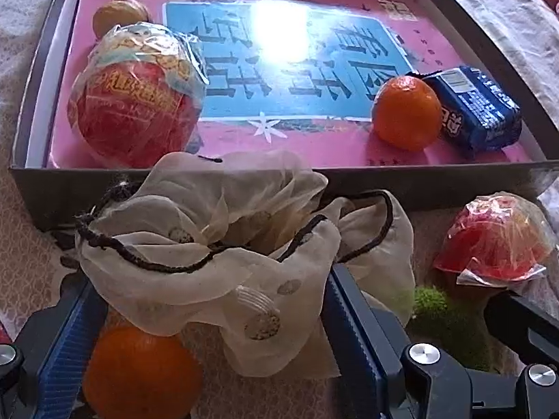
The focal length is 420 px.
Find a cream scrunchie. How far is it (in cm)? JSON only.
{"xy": [218, 261], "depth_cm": 9.8}
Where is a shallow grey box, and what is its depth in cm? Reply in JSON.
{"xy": [361, 185], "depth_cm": 16.7}
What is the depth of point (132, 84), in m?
0.150
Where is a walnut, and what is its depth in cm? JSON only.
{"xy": [121, 13], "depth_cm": 21.3}
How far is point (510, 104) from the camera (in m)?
0.213
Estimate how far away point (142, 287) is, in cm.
9.3
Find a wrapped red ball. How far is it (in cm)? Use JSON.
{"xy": [134, 98], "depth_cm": 15.0}
